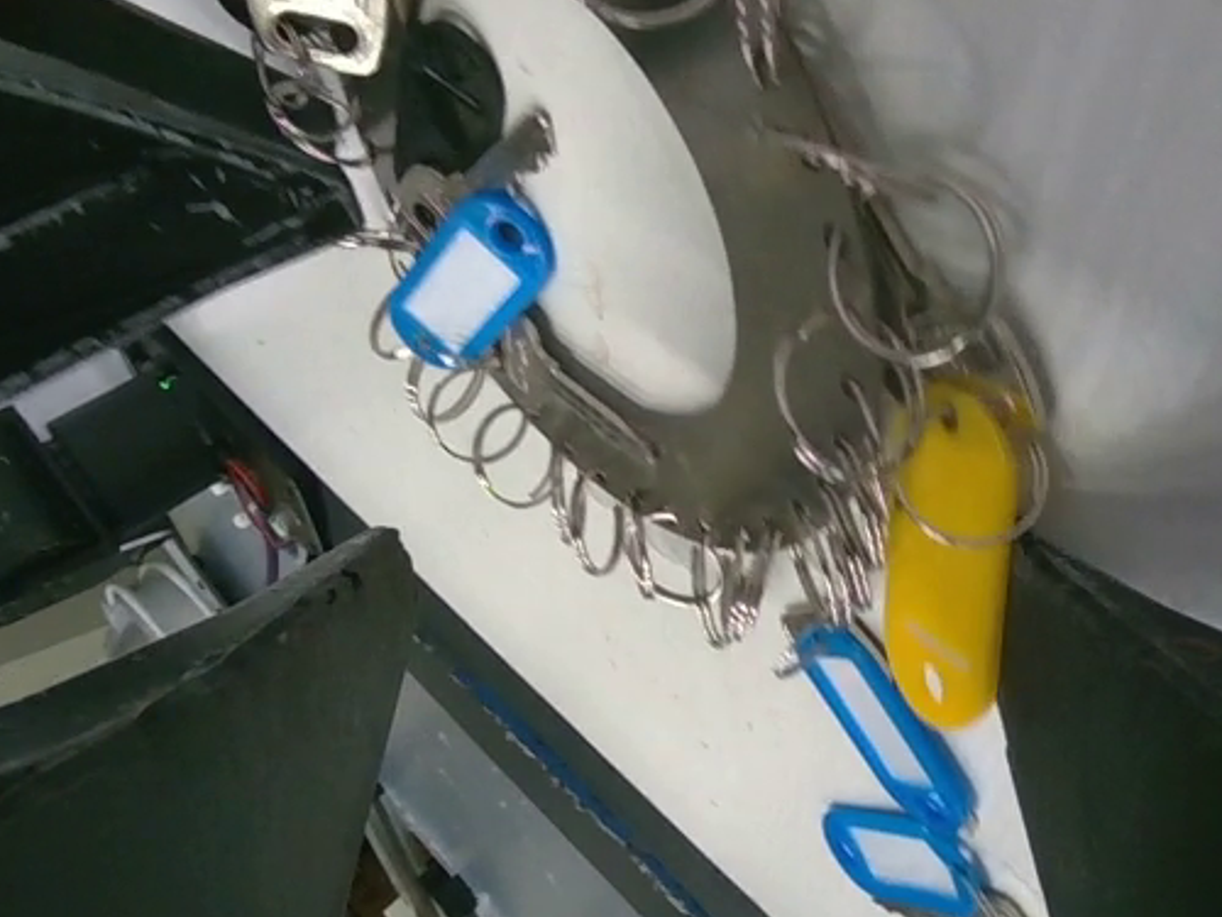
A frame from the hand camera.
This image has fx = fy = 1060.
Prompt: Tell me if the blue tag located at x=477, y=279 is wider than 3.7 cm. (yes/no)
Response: No

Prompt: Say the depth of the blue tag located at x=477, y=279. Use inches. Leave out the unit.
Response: 7.9

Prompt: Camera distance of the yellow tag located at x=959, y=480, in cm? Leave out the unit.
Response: 13.5

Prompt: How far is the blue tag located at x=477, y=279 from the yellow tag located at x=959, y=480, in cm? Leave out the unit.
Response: 10.7

